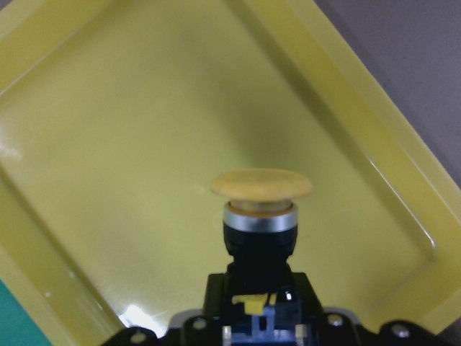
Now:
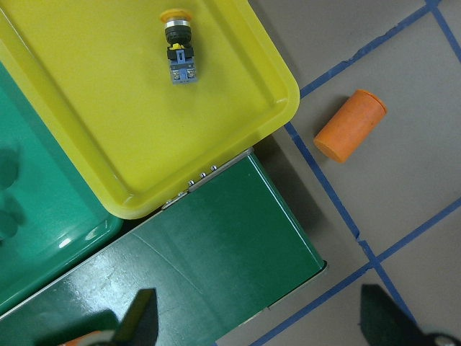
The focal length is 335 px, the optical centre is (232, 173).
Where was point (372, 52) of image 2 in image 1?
out of view
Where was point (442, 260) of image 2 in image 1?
out of view
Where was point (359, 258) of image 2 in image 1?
out of view
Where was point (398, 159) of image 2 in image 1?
out of view
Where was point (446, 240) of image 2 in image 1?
out of view
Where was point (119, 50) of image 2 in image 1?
[164, 194]
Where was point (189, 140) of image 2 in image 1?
hidden
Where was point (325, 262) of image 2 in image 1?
out of view
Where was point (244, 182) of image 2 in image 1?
out of view
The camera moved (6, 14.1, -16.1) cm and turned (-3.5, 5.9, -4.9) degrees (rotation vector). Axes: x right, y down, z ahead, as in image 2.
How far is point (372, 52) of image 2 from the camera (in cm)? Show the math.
Match in image 1: out of view, so can't triangulate
Depth by eye: about 42.3 cm
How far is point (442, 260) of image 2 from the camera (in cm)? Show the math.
Match in image 1: out of view, so can't triangulate
Depth by eye: about 45.5 cm
